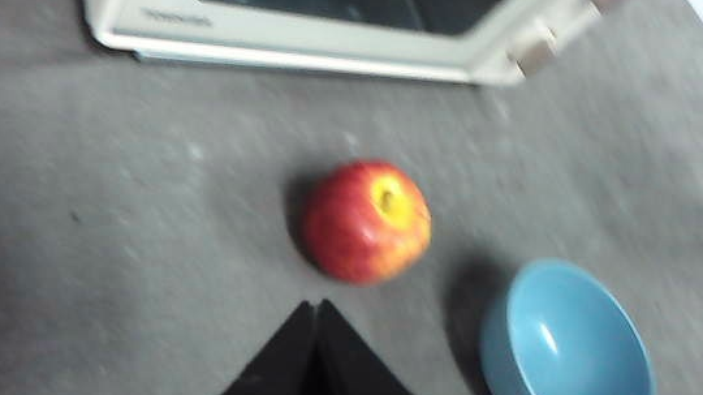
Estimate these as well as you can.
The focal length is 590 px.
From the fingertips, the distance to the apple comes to 21.6cm.
